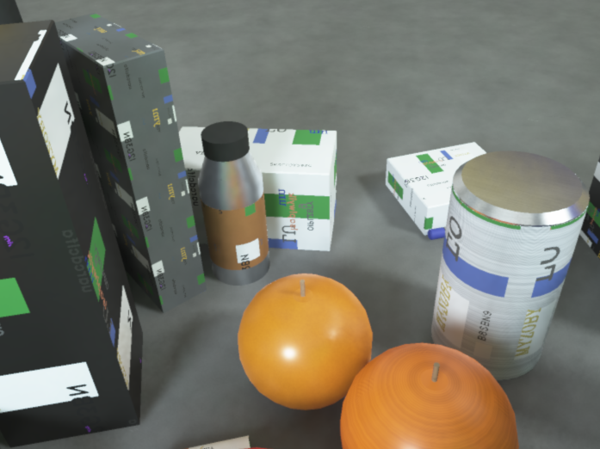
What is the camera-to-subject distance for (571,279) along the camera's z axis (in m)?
0.415

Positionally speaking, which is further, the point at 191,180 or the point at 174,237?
the point at 191,180

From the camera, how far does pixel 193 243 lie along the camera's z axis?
0.389 m

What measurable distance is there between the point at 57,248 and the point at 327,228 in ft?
0.730

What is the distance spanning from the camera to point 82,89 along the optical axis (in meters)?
0.336

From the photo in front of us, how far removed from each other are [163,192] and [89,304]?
0.100 meters

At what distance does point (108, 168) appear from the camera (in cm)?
36.1

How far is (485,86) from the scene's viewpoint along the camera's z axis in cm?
67.2

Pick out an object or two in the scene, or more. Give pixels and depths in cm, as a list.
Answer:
- bottle [233, 205]: 37.8 cm
- box [136, 154]: 32.9 cm

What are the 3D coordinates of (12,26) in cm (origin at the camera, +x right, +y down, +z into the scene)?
(-12.7, -8.8, 25.4)

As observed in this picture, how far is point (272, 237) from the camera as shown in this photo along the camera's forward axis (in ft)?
1.464

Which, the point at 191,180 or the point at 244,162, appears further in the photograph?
the point at 191,180

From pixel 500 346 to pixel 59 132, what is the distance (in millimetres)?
251

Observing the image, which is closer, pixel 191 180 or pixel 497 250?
pixel 497 250

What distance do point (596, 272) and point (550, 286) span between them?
14.3cm

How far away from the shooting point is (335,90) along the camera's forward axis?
678mm

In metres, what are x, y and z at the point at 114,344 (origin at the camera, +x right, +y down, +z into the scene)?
(-0.094, 0.061, 0.295)

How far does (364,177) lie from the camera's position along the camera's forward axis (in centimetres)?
52.9
